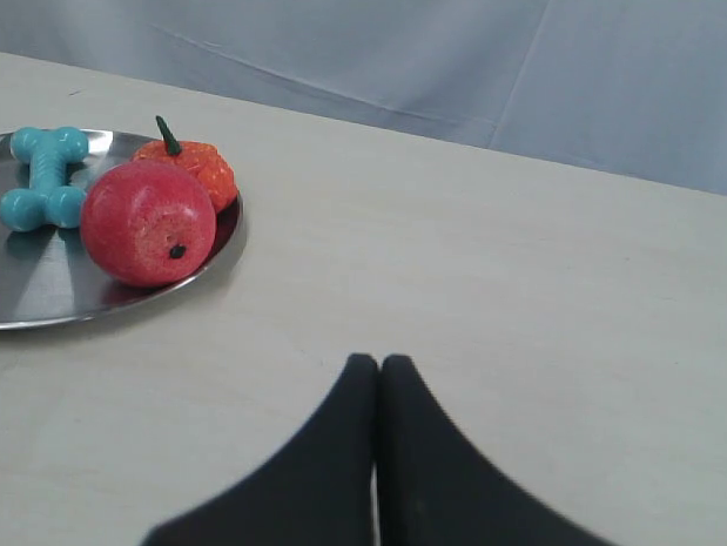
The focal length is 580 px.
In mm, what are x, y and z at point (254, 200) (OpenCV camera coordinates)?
(-95, -64, 502)

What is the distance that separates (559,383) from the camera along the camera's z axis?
1.243 ft

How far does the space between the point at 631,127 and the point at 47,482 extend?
0.948 metres

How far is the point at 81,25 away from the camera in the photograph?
1022 mm

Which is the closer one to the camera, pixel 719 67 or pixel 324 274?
pixel 324 274

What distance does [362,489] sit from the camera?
70mm

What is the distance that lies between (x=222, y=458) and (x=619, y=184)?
0.517 meters

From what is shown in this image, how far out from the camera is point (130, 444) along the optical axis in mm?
302

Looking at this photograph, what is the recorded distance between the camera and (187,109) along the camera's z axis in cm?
63.0

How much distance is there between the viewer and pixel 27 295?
36.8 cm

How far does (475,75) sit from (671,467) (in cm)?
80.4

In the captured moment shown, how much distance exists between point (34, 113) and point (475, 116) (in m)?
0.722

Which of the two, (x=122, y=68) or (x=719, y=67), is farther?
(x=122, y=68)

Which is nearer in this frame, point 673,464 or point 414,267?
point 673,464

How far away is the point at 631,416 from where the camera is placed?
1.200ft

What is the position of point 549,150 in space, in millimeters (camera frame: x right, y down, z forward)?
(332, -219, 1031)

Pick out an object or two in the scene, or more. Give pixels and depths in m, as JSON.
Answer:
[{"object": "bone", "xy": [46, 175], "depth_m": 0.440}]

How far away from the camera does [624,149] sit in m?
0.971
